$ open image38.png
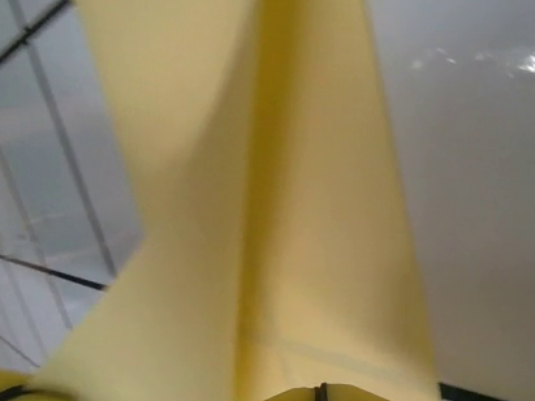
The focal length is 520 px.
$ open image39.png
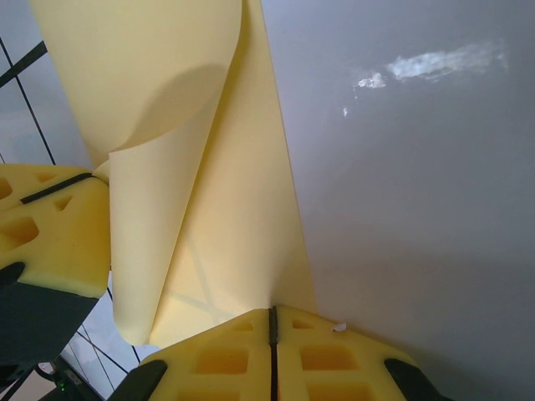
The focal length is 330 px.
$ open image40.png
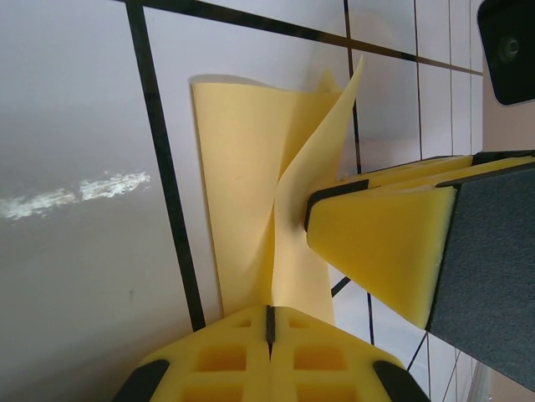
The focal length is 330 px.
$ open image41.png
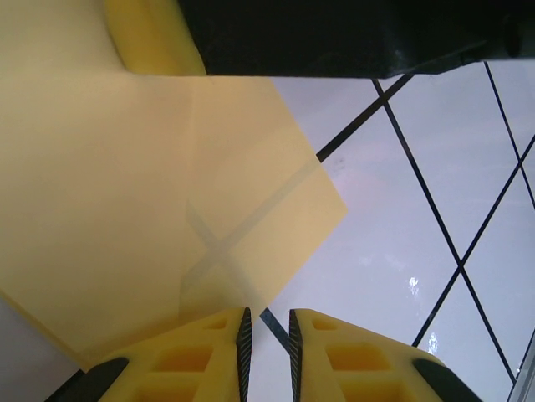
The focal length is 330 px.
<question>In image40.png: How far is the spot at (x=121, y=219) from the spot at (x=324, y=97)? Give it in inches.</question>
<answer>3.4in.</answer>
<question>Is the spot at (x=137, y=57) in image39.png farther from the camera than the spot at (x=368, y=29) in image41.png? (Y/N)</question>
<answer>Y.</answer>
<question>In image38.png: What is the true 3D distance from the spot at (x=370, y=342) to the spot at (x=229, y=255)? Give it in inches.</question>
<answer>1.5in.</answer>
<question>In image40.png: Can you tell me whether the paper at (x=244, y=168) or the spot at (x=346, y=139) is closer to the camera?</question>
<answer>The paper at (x=244, y=168).</answer>
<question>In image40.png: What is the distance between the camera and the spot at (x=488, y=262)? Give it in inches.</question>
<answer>3.0in.</answer>
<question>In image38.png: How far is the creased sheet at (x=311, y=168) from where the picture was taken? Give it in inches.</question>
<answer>4.0in.</answer>
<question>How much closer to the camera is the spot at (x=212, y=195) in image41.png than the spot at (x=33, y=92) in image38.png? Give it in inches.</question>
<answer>4.2in.</answer>
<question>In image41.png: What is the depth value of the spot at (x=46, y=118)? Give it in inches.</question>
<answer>3.1in.</answer>
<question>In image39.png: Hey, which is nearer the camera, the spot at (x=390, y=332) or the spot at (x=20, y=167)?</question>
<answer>The spot at (x=390, y=332).</answer>
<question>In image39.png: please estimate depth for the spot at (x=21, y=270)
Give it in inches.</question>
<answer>3.4in.</answer>
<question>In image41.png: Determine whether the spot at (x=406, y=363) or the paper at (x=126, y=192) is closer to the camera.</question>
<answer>The spot at (x=406, y=363).</answer>
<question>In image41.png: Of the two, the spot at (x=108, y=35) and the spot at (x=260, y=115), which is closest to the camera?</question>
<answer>The spot at (x=108, y=35).</answer>
